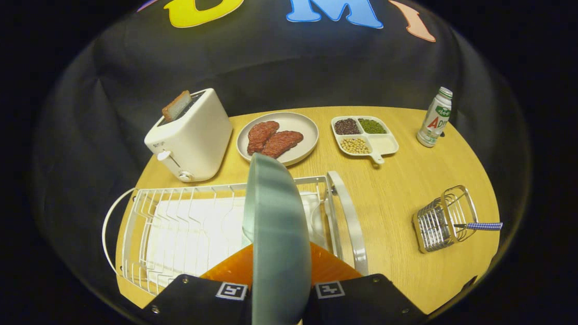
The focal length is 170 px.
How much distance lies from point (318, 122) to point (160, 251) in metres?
0.547

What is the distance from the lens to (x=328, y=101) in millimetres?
596

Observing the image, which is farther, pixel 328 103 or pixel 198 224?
pixel 328 103

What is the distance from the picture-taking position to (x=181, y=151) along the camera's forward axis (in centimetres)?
27.7

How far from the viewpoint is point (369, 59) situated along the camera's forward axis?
1.478ft

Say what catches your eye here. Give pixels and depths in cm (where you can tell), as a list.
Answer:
- plate (278, 250)
- dish rack (180, 229): 26.4 cm

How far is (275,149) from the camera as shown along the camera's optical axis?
37.6cm

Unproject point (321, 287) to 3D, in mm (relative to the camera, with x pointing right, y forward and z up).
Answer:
(16, 58, -68)

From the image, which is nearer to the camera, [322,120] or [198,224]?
[198,224]

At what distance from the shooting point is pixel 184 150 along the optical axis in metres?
0.277

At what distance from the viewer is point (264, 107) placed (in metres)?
0.601

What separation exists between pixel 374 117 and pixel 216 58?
1.794 feet

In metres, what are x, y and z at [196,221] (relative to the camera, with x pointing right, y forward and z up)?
(-0.177, 0.273, -0.127)

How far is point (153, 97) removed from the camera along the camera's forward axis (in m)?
0.474

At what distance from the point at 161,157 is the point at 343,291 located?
1.155 feet

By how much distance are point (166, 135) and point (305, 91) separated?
485 mm

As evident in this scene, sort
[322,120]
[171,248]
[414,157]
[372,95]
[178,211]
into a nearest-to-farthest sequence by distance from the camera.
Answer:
[171,248], [178,211], [414,157], [322,120], [372,95]

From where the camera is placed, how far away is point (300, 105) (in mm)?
608
